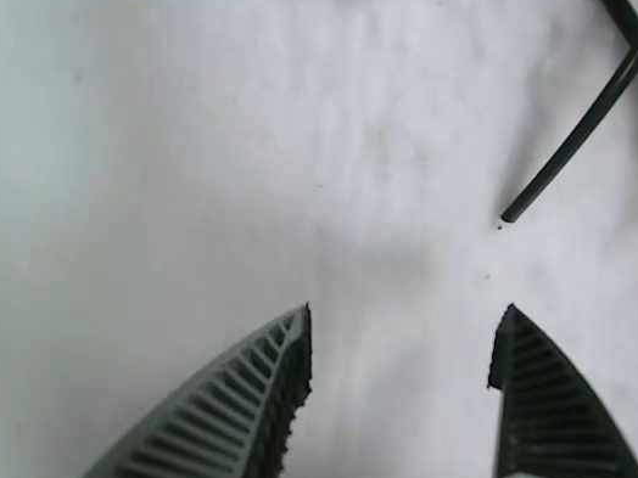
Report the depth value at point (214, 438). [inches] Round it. It's 3 in away.
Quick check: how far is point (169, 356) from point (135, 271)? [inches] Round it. My estimate is 1 in.
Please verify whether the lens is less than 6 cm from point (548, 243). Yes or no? no
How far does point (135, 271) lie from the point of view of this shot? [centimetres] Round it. The depth is 18 cm.
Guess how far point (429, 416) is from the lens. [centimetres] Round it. It's about 15 cm away.
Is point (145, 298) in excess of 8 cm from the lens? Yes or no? yes
